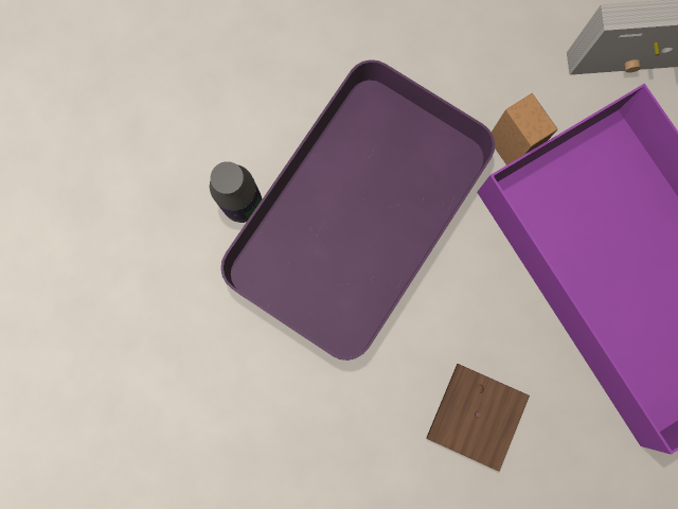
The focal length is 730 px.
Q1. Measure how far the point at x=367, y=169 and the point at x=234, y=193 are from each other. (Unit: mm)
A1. 163mm

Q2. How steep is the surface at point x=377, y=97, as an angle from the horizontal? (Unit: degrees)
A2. 0°

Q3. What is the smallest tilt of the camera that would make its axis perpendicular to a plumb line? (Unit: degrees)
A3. 81°

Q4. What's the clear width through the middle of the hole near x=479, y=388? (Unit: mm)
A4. 9mm

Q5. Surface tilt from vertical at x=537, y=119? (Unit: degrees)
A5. 90°

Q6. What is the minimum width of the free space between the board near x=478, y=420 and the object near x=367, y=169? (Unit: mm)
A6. 84mm

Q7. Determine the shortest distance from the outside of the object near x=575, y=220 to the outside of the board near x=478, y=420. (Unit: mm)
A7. 69mm

